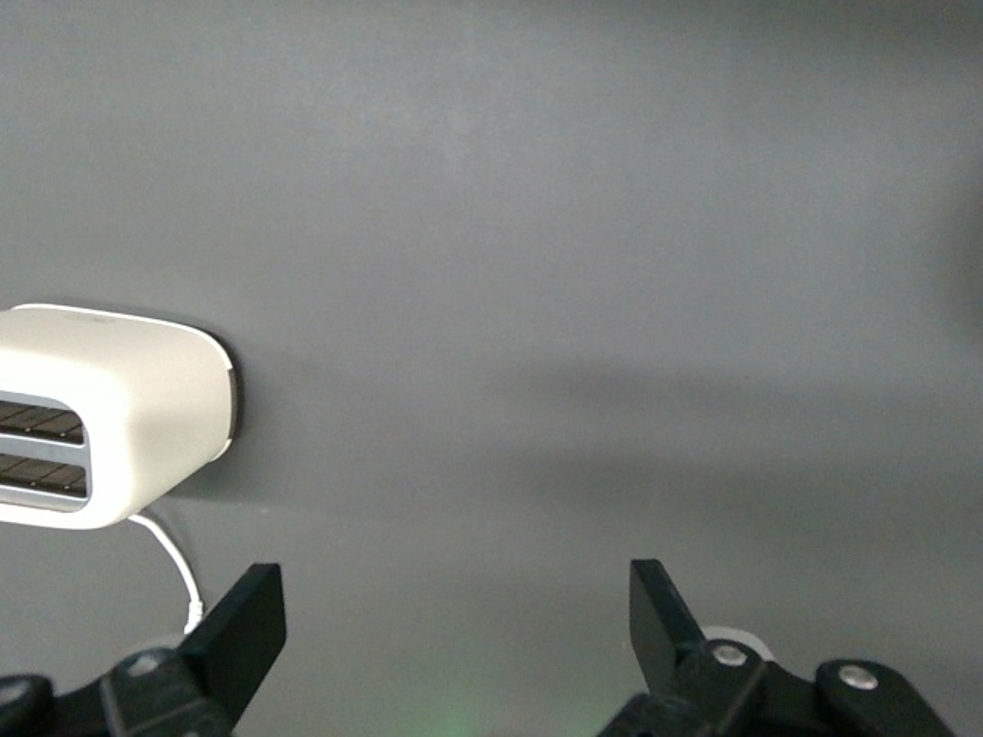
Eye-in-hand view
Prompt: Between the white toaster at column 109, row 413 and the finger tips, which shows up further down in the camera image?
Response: In the camera image, the finger tips appear further down.

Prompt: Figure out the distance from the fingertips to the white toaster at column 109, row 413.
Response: The gap is 35.8 cm.

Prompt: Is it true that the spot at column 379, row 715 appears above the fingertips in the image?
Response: No.

